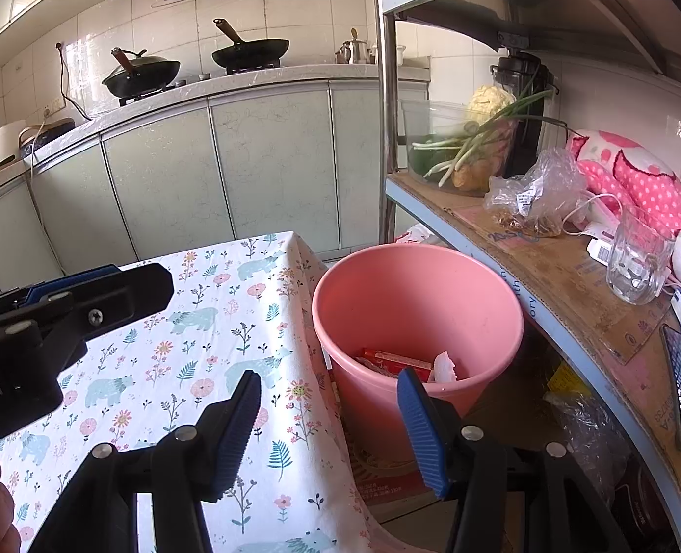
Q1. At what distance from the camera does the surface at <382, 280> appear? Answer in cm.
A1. Approximately 40.0 cm.

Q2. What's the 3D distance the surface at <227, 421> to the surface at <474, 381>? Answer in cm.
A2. I'd say 20.1 cm.

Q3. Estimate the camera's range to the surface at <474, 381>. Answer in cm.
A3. That's 21.5 cm.

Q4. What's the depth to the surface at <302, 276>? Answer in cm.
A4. 39.0 cm.

